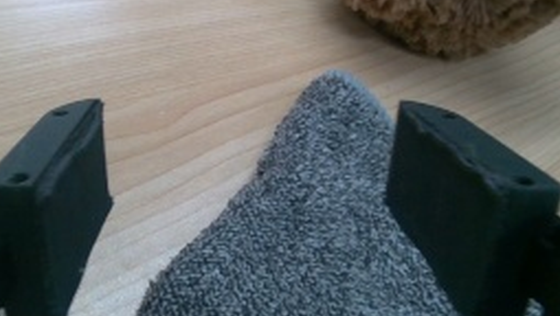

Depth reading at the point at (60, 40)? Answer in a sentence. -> The camera sees the point at (60, 40) at a depth of 20.6 cm.
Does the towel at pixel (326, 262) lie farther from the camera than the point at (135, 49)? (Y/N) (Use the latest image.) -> N
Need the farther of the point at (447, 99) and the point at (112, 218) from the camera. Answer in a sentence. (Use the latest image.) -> Checking the point at (447, 99) against the point at (112, 218), the farther from the camera turns out to be the point at (447, 99).
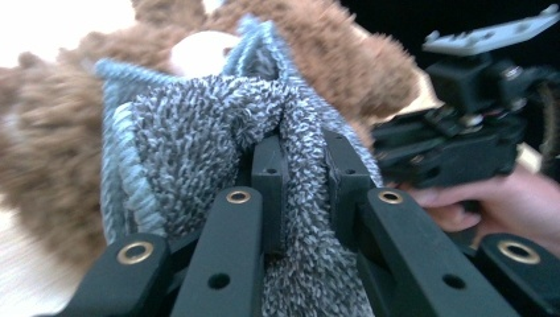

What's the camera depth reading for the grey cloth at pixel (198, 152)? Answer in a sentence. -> Along the camera's viewing axis, the grey cloth at pixel (198, 152) is 9.4 cm out.
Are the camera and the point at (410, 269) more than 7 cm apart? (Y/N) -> N
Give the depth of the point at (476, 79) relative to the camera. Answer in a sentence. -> Measured from the camera, the point at (476, 79) is 17.1 cm away.
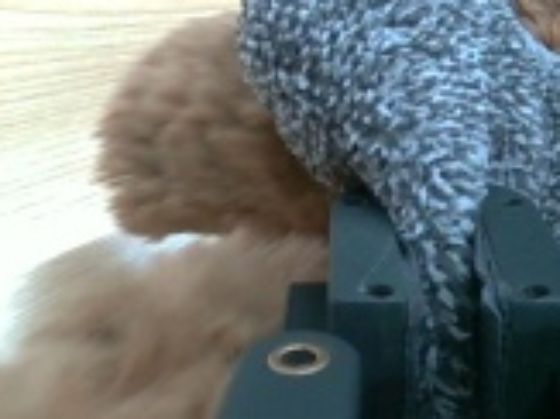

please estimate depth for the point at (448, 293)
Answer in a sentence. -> The depth of the point at (448, 293) is 9.3 cm.
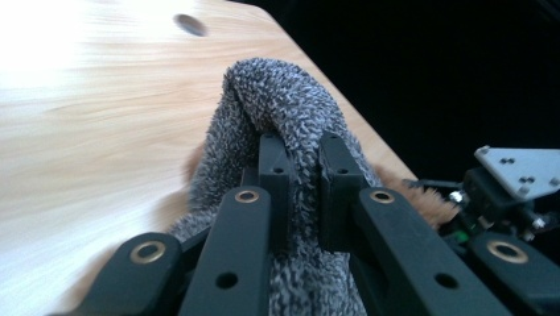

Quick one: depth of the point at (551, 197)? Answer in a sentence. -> As far as I can tell, the point at (551, 197) is 21.7 cm from the camera.
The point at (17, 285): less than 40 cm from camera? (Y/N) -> Y
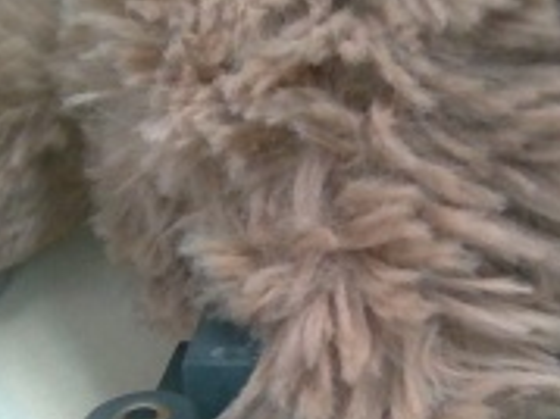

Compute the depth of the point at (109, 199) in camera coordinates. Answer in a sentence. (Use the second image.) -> The z-distance from the camera to the point at (109, 199) is 9.6 cm.
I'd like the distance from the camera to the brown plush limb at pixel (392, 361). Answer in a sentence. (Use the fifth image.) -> From where the picture was taken, the brown plush limb at pixel (392, 361) is about 6.9 cm away.
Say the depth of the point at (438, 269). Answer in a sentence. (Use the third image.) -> The distance between the lens and the point at (438, 269) is 9.4 cm.
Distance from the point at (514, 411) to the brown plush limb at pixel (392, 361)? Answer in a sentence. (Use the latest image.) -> The direct distance between the brown plush limb at pixel (392, 361) and the point at (514, 411) works out to 1.4 cm.
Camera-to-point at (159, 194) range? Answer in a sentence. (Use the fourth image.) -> From the lens, the point at (159, 194) is about 23.8 cm away.
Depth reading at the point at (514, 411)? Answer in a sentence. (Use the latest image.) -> The image puts the point at (514, 411) at a depth of 6.8 cm.
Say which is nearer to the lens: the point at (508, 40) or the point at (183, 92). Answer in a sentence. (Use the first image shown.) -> Of the point at (183, 92) and the point at (508, 40), the one nearer the lens is the point at (183, 92).
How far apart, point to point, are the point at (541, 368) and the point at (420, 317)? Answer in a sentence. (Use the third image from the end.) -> The actual distance between the point at (541, 368) and the point at (420, 317) is close to 1.8 cm.
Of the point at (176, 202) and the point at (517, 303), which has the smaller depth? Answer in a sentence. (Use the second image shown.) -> Out of the point at (176, 202) and the point at (517, 303), closest to the camera is the point at (517, 303).
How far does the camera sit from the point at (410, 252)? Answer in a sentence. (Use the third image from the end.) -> The point at (410, 252) sits 9.6 cm from the camera.
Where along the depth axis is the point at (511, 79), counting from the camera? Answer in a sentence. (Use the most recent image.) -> Seen from the camera, the point at (511, 79) lies at a depth of 7.1 cm.
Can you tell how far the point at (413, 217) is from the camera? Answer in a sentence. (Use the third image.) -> Measured from the camera, the point at (413, 217) is 9.7 cm away.
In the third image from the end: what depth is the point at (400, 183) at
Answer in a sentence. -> In camera coordinates, the point at (400, 183) has a depth of 10.0 cm.
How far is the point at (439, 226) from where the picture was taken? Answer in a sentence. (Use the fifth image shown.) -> The distance from the camera to the point at (439, 226) is 7.1 cm.
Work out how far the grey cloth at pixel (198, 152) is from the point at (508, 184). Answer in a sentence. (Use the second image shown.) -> Measured in 3D, the distance from the grey cloth at pixel (198, 152) to the point at (508, 184) is 19.9 cm.
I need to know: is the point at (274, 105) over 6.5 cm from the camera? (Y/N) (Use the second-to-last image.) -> Y
